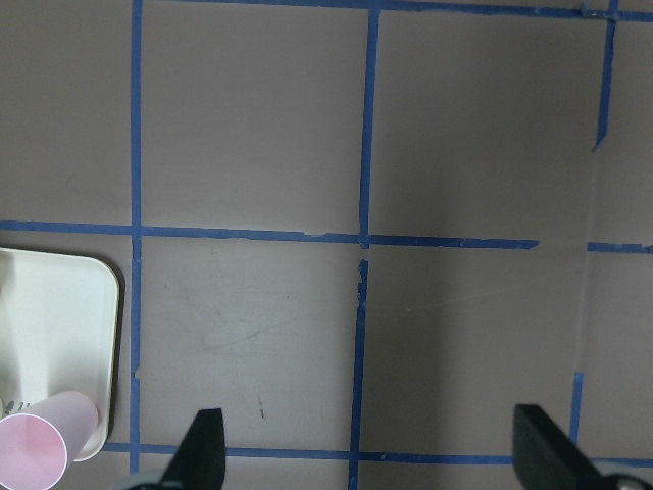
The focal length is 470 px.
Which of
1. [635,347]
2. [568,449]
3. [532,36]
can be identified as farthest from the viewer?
[635,347]

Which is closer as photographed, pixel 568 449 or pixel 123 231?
pixel 568 449

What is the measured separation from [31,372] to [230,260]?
9.78 inches

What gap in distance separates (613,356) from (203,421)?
518 millimetres

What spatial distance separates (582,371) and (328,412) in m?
0.281

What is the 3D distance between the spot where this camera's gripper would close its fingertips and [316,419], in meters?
0.383

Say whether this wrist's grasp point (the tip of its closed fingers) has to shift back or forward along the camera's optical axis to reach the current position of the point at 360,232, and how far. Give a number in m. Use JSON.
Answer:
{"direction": "forward", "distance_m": 0.340}

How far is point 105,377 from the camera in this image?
1.676 ft

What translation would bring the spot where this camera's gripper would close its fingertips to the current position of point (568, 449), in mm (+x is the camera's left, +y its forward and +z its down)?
(-47, -43, -7)

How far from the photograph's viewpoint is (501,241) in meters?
0.502

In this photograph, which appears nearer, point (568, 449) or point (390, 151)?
point (568, 449)

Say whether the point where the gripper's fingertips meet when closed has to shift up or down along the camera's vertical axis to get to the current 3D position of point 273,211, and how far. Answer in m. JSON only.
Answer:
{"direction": "up", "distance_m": 0.094}

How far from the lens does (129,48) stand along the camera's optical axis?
0.481 meters

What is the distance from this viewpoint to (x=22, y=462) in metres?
0.458

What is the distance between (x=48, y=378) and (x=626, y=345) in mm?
629

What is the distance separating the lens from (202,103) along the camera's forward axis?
0.487 meters

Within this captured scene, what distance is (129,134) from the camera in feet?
1.606

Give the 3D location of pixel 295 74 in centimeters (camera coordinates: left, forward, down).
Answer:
(3.5, 48.5, -17.7)

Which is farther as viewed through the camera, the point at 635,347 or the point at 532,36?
the point at 635,347

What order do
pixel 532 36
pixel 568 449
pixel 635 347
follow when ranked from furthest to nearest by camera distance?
pixel 635 347
pixel 532 36
pixel 568 449

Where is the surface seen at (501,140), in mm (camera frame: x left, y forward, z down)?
(-179, 492, -111)

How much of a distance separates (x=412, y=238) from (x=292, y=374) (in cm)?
19.6

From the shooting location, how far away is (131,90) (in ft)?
1.593

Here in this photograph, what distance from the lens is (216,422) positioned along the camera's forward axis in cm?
13.8

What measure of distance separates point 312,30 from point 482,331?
1.187 ft

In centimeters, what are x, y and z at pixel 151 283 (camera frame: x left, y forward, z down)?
(18.9, 50.4, 3.9)

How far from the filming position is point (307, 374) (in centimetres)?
51.4
